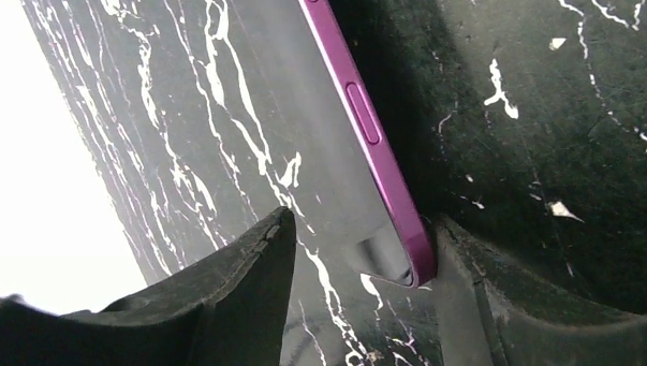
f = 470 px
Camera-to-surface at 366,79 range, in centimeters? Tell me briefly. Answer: Close to 15.4 centimetres.
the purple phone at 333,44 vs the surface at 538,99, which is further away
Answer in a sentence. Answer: The purple phone at 333,44 is the more distant one.
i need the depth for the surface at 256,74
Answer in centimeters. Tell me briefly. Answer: About 20.6 centimetres from the camera.
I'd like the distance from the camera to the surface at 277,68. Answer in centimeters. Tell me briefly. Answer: Looks like 19.1 centimetres.
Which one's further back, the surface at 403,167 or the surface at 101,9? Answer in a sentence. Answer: The surface at 101,9 is deeper.
